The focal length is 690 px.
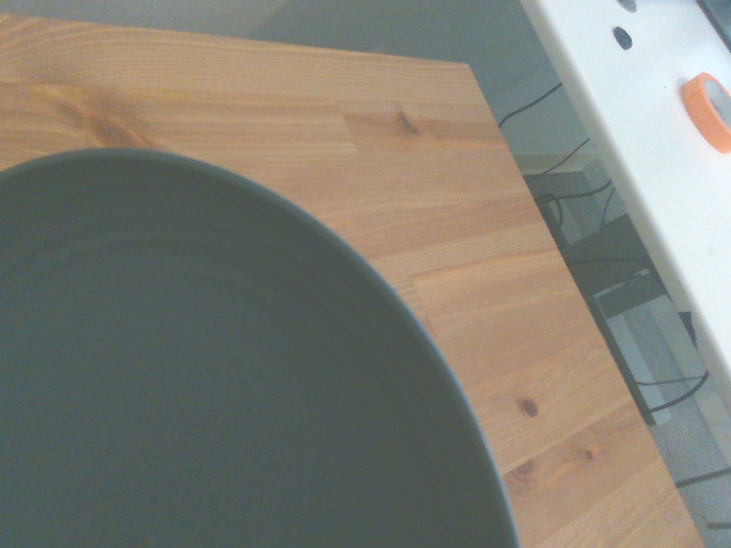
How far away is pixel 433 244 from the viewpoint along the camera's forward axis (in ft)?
1.606

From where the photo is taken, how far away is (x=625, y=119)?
735 millimetres

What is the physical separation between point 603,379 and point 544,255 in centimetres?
10.9

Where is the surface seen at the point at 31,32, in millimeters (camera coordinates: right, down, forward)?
(-173, -131, 365)

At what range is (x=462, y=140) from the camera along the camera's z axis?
56.9 centimetres

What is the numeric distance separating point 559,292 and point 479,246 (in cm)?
8.7

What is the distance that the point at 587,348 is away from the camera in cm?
54.9

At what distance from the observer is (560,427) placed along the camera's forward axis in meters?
0.488

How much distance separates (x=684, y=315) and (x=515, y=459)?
0.303 metres

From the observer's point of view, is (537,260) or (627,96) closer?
(537,260)

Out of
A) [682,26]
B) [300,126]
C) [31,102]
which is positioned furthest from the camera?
[682,26]

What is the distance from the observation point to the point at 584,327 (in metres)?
0.559

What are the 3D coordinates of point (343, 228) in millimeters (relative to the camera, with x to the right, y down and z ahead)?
(-12, -34, 443)

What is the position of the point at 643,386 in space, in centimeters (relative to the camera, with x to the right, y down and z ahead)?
(72.2, 26.8, 178.7)

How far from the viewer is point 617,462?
51.0cm

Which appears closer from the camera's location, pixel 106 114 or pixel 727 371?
pixel 106 114

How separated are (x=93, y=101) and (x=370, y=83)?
0.731 feet

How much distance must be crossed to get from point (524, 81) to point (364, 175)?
1.066 meters

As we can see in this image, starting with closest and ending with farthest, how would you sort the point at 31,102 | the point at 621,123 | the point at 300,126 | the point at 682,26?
1. the point at 31,102
2. the point at 300,126
3. the point at 621,123
4. the point at 682,26

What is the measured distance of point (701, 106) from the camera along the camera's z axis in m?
0.843

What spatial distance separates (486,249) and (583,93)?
0.282 metres

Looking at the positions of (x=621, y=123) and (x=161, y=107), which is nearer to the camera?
(x=161, y=107)

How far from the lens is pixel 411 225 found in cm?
48.5
